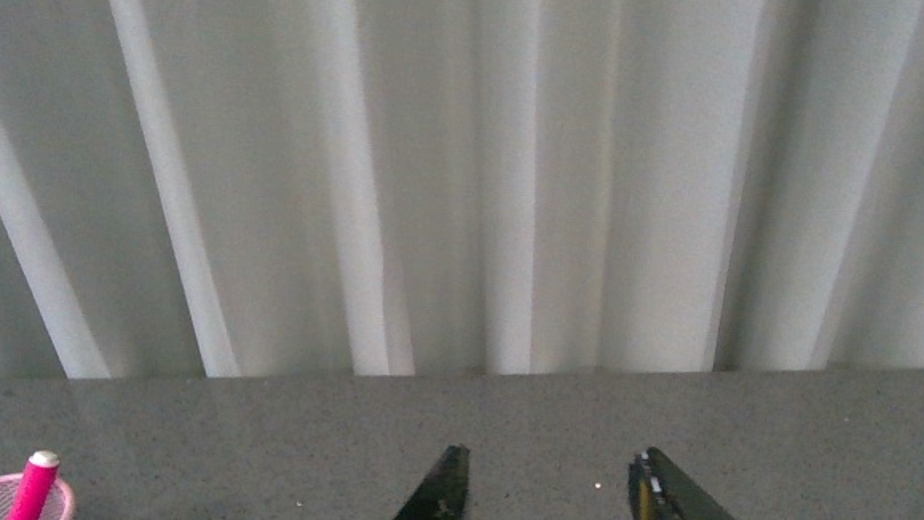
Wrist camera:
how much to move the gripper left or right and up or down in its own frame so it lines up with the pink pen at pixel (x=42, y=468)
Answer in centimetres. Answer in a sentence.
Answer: The alignment correction needed for the pink pen at pixel (x=42, y=468) in the tool frame is 23.0 centimetres left and 15.0 centimetres down.
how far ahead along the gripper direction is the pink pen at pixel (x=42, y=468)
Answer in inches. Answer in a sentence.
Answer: Along the gripper's pointing direction, the pink pen at pixel (x=42, y=468) lies ahead of the fingertips by 6.2 inches.
